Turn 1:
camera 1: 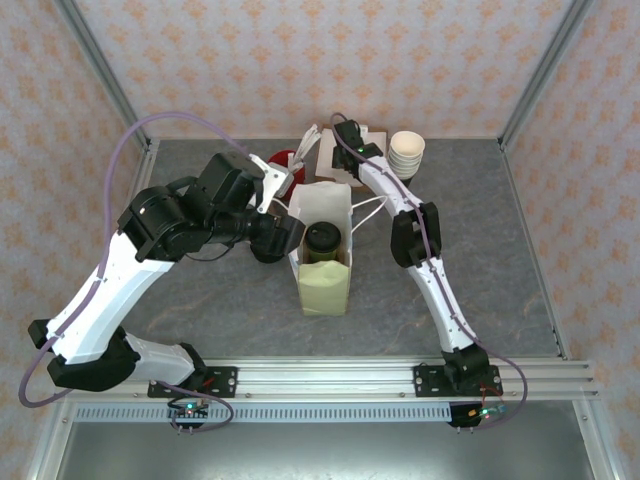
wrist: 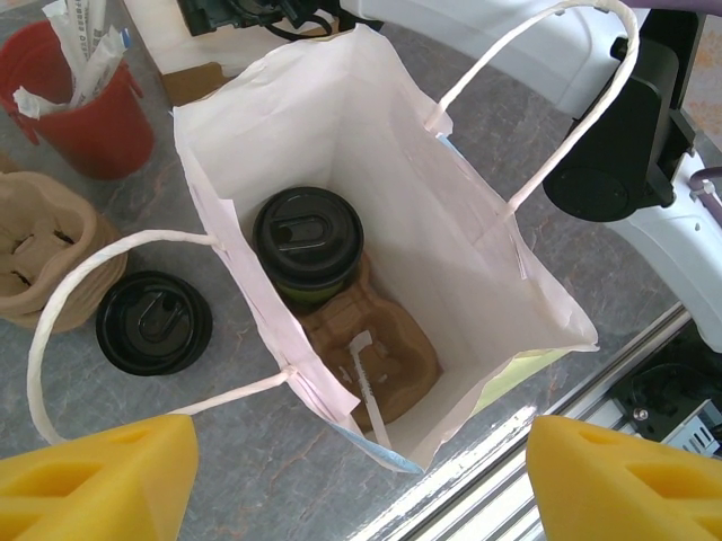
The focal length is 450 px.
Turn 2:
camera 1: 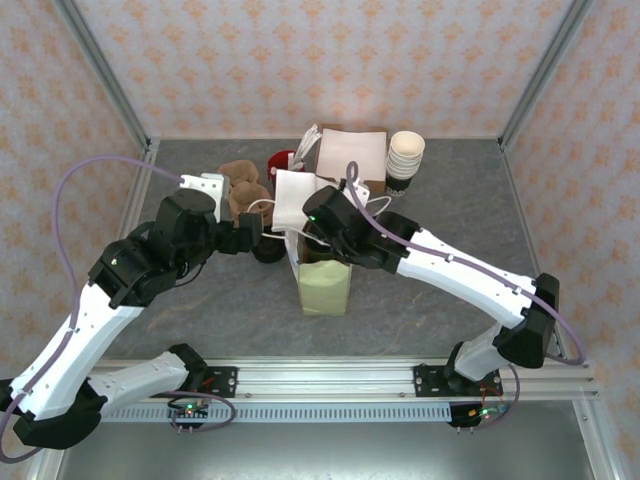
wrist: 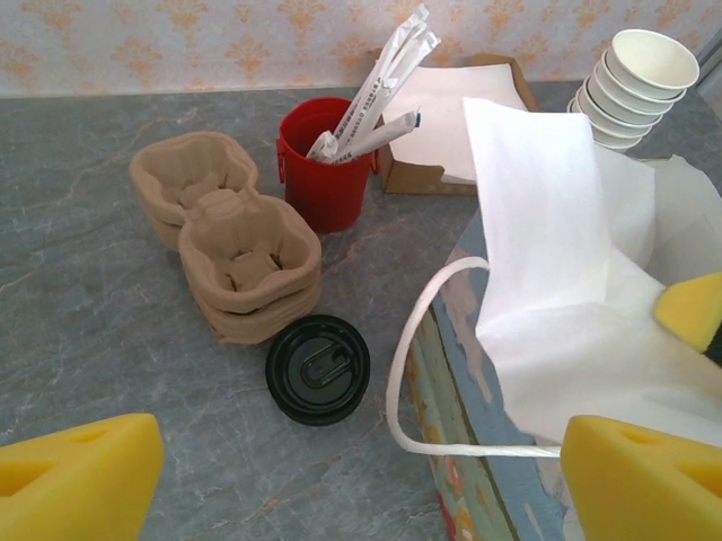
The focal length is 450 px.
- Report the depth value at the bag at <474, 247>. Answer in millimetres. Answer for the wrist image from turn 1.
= 267
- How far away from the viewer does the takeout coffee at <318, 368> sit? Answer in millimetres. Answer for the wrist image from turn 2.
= 393
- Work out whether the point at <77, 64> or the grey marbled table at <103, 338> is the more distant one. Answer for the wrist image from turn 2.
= point at <77, 64>
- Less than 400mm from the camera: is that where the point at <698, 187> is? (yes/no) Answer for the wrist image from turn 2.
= yes
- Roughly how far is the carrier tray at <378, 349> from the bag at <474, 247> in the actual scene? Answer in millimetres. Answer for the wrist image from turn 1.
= 203
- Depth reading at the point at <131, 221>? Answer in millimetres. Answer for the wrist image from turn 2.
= 492
